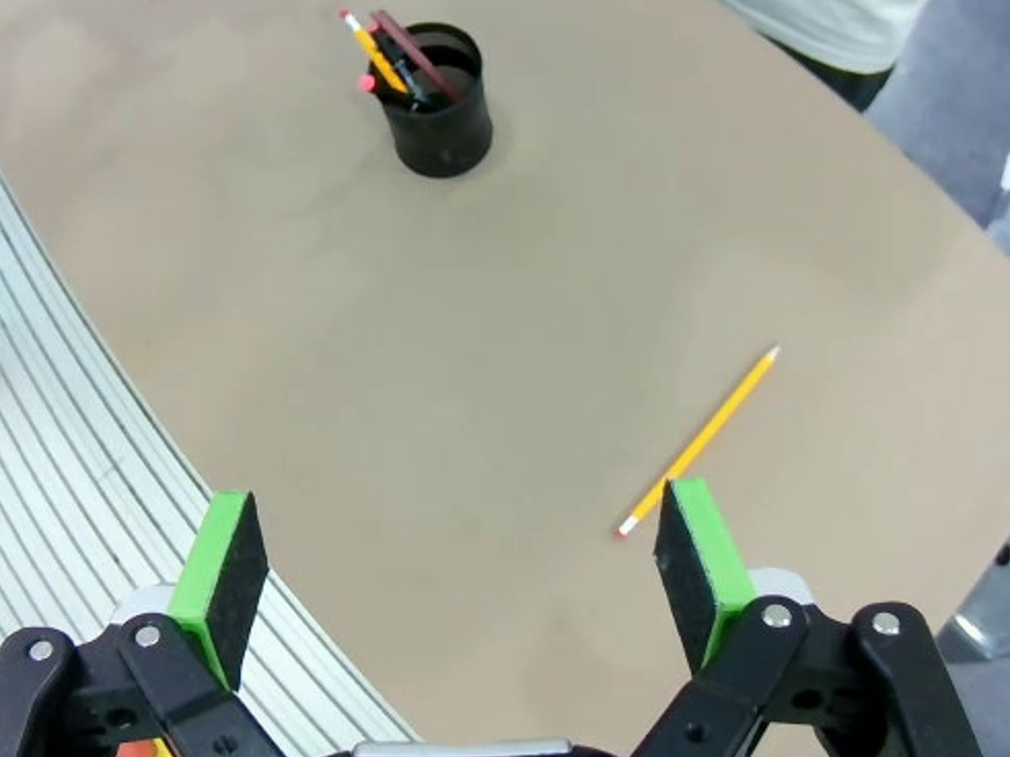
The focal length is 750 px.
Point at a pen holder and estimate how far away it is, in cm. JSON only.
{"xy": [441, 134], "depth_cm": 53.4}
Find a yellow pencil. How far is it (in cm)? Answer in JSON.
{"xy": [762, 367], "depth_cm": 51.5}
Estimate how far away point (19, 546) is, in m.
0.679
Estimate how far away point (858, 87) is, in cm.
75.7
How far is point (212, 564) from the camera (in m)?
0.118
